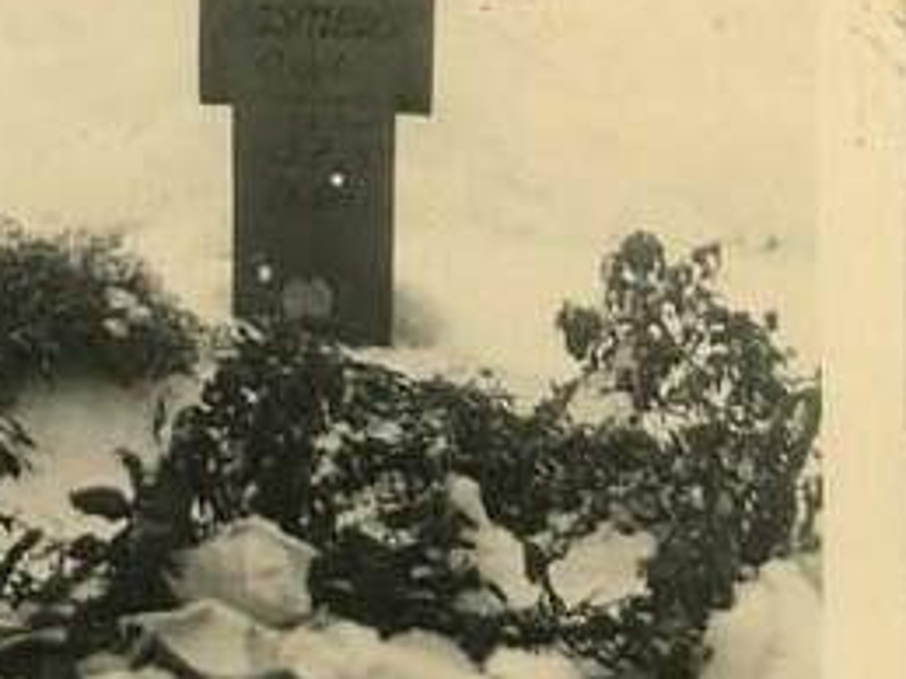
At full length, the shrub near x=529, y=474 measures close to 0.74 meters.
Seen from the camera, the shrub near x=529, y=474 lies at a depth of 3.36 meters.
